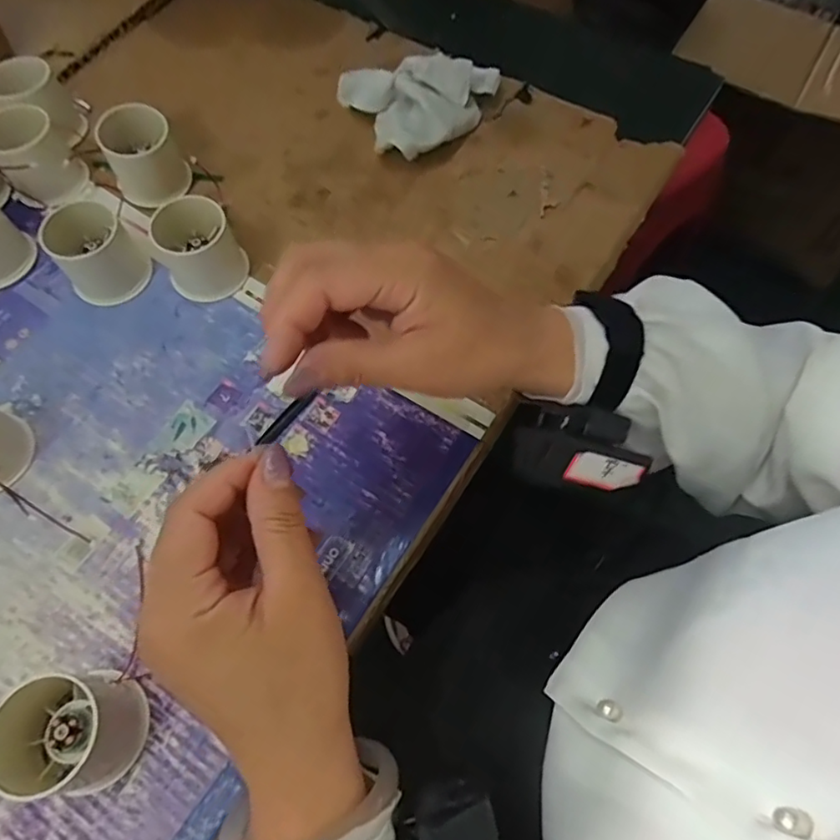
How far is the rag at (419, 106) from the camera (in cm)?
46.7
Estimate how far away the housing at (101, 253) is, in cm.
39.6
